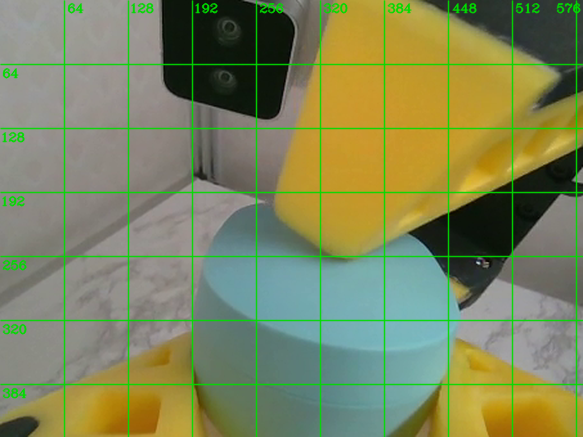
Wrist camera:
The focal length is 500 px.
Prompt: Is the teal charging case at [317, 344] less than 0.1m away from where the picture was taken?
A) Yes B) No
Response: A

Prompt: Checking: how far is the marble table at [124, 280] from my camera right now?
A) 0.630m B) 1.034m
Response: A

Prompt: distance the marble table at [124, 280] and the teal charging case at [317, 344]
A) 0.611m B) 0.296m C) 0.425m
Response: A

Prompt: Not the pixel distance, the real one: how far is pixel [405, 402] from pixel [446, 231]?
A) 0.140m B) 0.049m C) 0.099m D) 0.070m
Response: C

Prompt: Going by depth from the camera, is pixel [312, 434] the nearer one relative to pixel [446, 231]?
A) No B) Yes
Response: B

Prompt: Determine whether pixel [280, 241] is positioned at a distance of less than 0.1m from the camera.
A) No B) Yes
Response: B

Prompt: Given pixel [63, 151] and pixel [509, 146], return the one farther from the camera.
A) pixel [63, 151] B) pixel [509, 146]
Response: A

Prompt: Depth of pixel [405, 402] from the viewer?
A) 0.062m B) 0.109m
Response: A

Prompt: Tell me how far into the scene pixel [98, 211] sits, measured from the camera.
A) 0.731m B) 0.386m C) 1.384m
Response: A

